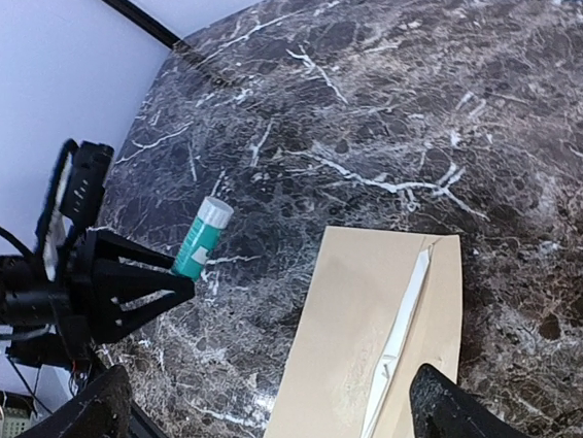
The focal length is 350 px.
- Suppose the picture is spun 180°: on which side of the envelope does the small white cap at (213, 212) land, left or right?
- Right.
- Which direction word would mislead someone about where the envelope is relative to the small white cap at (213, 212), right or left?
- Left.
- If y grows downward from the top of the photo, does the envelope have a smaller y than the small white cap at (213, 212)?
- No.
